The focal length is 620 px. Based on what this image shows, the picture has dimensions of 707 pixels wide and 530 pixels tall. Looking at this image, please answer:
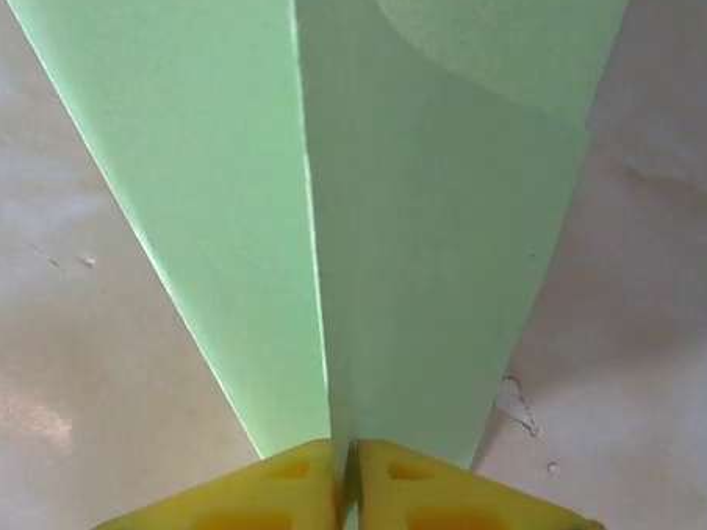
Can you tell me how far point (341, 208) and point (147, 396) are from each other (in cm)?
4.2

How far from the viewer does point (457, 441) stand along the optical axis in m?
0.106

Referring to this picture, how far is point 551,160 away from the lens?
0.103 metres

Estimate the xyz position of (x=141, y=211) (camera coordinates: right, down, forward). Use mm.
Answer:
(-32, -8, 93)

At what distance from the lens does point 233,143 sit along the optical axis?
9.5 centimetres

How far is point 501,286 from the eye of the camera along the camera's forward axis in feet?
0.340

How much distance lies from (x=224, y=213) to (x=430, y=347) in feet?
0.130

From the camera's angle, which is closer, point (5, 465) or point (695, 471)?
point (5, 465)

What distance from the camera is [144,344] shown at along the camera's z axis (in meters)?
0.096

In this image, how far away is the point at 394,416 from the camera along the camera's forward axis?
10.2 cm

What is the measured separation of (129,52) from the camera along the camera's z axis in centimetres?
9.0

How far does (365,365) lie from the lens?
10.0cm

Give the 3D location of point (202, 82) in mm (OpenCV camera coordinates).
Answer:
(-23, -28, 93)

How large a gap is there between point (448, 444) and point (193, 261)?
0.052 meters

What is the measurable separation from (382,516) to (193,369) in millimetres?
42

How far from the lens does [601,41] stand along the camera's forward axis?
102 millimetres

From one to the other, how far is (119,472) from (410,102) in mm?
74

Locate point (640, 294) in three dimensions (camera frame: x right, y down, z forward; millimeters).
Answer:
(51, 5, 110)

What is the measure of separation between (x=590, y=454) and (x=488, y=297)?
36 millimetres

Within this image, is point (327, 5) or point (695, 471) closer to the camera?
point (327, 5)
